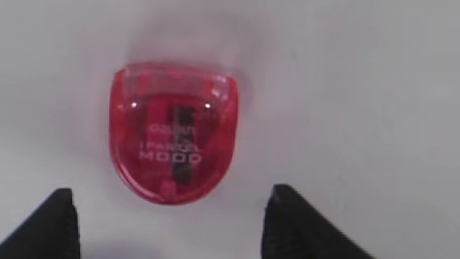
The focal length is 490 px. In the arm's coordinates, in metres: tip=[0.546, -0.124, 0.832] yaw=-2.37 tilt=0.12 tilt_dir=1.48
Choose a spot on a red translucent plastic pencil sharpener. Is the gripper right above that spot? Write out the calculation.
Red translucent plastic pencil sharpener: pixel (173, 133)
Spot straight below the gripper: (172, 153)
Error right in the picture ≈ 0.000 m
Error up in the picture ≈ 0.006 m
Picture right, in the arm's axes = (cos(yaw), sin(yaw)) = (cos(-2.37), sin(-2.37)) = (-0.717, -0.697)
Picture up, in the arm's axes = (-sin(yaw), cos(yaw)) = (0.697, -0.717)
Move = error right × picture right + error up × picture up = 0.000 × (-0.717, -0.697) + 0.006 × (0.697, -0.717) = (0.004, -0.004) m
New position = tip + move = (0.546, -0.124) + (0.004, -0.004) = (0.550, -0.128) m
Length of the move = √(0.004² + (-0.004)²) = 0.006 m
Lined up (within 0.02 m)? 0.006 < 0.02, so yes
